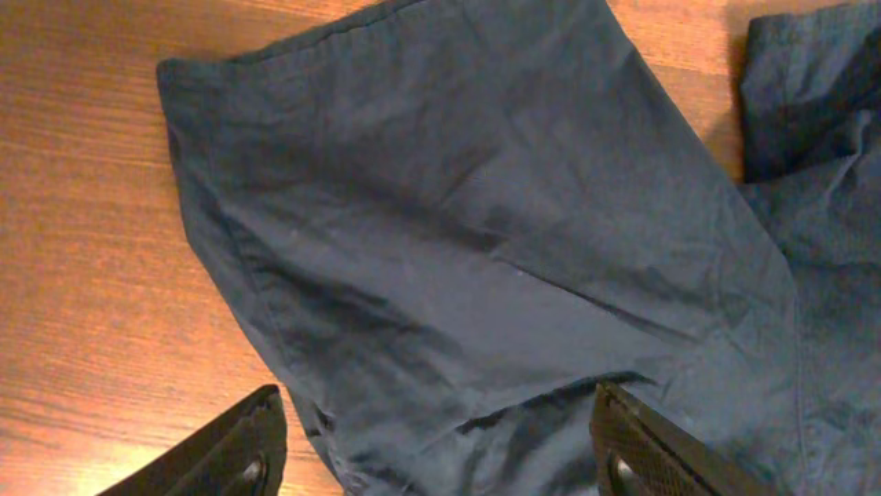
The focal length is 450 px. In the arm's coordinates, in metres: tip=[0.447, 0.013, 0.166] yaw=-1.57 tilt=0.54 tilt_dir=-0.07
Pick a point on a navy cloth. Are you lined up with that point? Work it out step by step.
Navy cloth: pixel (482, 241)
Spot straight below the gripper: (428, 332)
Gap right in the image ~ 0.032 m
Gap up in the image ~ 0.053 m
Image right, in the arm's axes = (cos(yaw), sin(yaw)) = (cos(-1.57), sin(-1.57)) = (0.001, -1.000)
Image up, in the arm's axes = (-sin(yaw), cos(yaw)) = (1.000, 0.001)
Move = gap right * image right + gap up * image up = 0.032 * (0.001, -1.000) + 0.053 * (1.000, 0.001) = (0.053, -0.032) m
New position = tip + move = (0.447, 0.013) + (0.053, -0.032) = (0.500, -0.019) m
Distance to move = sqrt(0.053**2 + (-0.032)**2) = 0.062 m
Lined up (within 0.02 m)? 0.062 >= 0.02, so no
